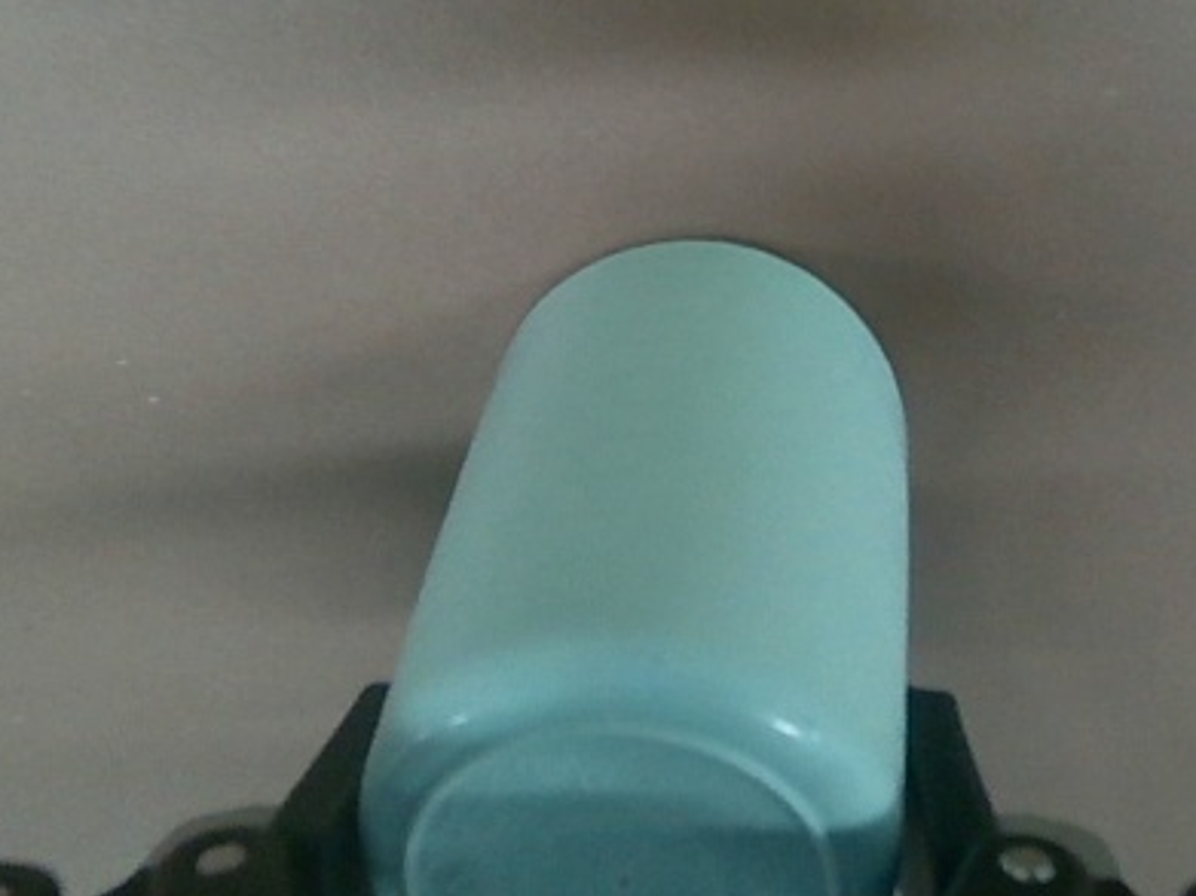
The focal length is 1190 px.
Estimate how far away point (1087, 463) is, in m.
0.193
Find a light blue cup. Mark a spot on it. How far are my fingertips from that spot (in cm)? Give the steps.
Where the fingertips would meet: at (667, 747), depth ≈ 16.4 cm
Light blue cup: at (631, 784), depth ≈ 11.8 cm
Ahead = object depth - fingertip depth = 11.8 - 16.4 = -4.6 cm
Right of the fingertips ≈ 0.0 cm
Down from the fingertips ≈ -1.3 cm
Straight-line distance = sqrt(ahead^2 + right^2 + down^2) = sqrt((-4.6)^2 + 0.0^2 + (-1.3)^2) = 4.8 cm
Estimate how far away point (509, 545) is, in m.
0.133
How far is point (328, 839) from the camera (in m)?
0.122
